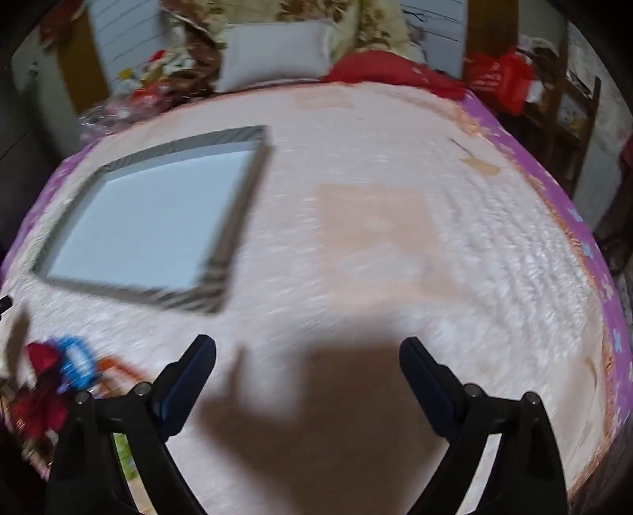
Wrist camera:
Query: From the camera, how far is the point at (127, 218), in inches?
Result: Approx. 9.1 in.
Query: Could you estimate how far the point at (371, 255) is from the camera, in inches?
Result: Approx. 7.0 in.
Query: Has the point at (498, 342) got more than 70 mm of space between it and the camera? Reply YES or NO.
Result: YES.
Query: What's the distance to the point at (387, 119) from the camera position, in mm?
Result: Approx. 321 mm.
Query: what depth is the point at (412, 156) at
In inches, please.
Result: Approx. 10.1 in.
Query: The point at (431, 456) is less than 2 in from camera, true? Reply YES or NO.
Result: NO.
